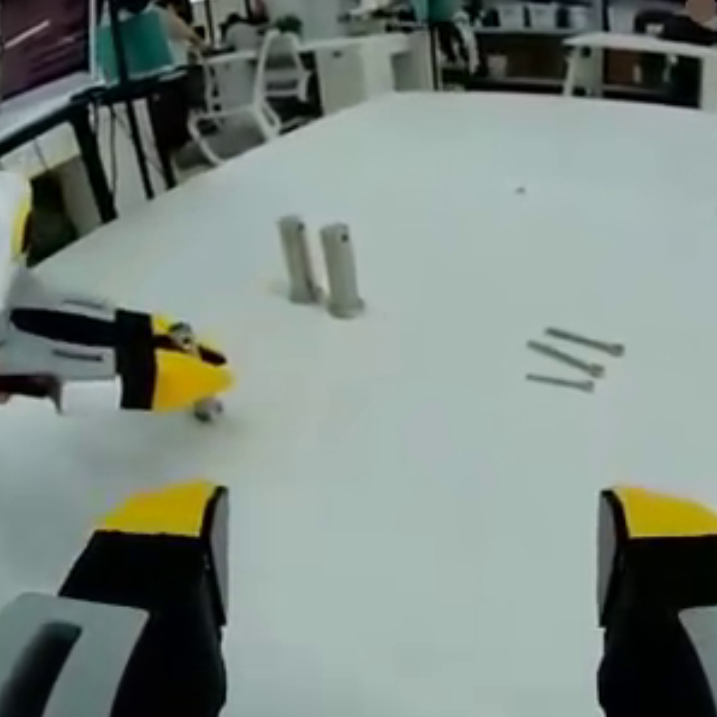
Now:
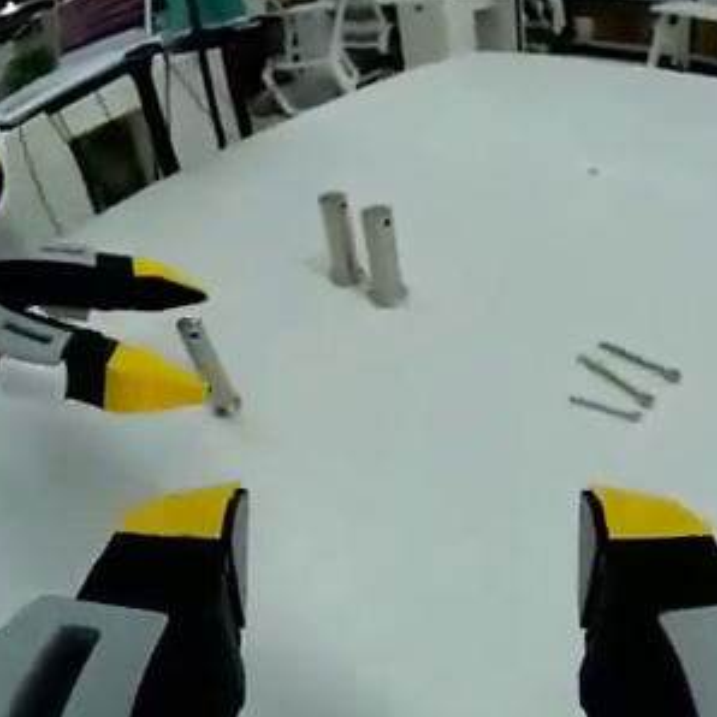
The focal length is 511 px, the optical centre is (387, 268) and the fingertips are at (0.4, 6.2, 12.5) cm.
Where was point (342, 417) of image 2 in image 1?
[320, 414]
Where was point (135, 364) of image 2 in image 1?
[173, 366]
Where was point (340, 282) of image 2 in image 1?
[300, 301]
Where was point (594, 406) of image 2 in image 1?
[549, 380]
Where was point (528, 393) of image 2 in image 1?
[487, 377]
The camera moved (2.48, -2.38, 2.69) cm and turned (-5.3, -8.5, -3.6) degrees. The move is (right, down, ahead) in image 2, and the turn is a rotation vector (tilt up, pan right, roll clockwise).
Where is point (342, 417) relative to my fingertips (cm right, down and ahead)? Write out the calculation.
Match in image 1: (320, 414)
Lens distortion: small
With the camera's turn undone = (320, 414) rotated by (5.3, 8.5, 3.6) degrees = (390, 361)
Shift in y = 361 − 417 = -56 px
Pixels from centre = 361 − 268 = 93 px
Depth = (focal length × move down − pixels from centre × move ahead) / shift = (511 × (-2.38) − 93 × 2.69) / (-56) = (-1216.18 − 250.17) / (-56) = -1466.35 / (-56) = 26.2 cm
Right of the camera ≈ -2.4 cm
Down from the camera ≈ 7.9 cm
Offset = (right, down, depth) − fingertips = (-2.4, 7.9, 26.2) − (0.4, 6.2, 12.5) = (-2.8, 1.7, 13.7) cm
Would closing now pinch that exact spot? no
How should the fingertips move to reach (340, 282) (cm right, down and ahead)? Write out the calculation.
Match in image 1: (300, 301)
Lens distortion: small
With the camera's turn undone = (300, 301) rotated by (5.3, 8.5, 3.6) degrees = (376, 250)
Shift in x = 376 − 340 = 36 px
Pixels from centre = 376 − 387 = -11 px
Depth = (focal length × move right − pixels from centre × move ahead) / shift = (511 × 2.48 − (-11) × 2.69) / 36 = (1267.28 − (-29.59)) / 36 = 1296.87 / 36 = 36.0 cm
Right of the camera = (x − centre x) × depth / focal length = (340 − 387) × 36.0 / 511 = -3.3 cm
Down from the camera = (y − centre y) × depth / focal length = (282 − 268) × 36.0 / 511 = 1.0 cm
Offset = (right, down, depth) − fingertips = (-3.3, 1.0, 36.0) − (0.4, 6.2, 12.5) = (-3.7, -5.2, 23.5) cm
Would closing now pinch that exact spot? no
